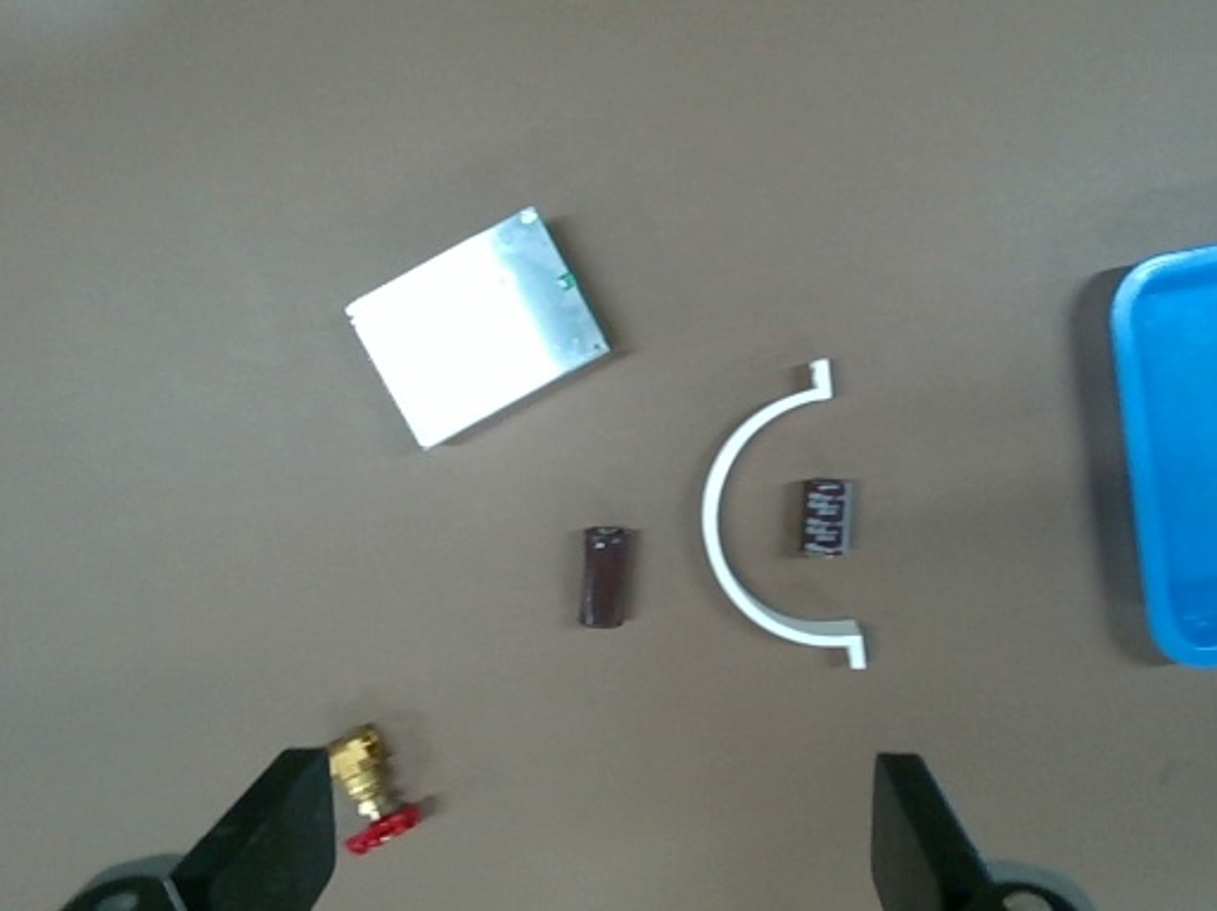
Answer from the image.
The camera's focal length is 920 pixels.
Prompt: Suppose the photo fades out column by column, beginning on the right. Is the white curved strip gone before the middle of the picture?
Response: yes

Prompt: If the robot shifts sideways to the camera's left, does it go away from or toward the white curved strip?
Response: away from

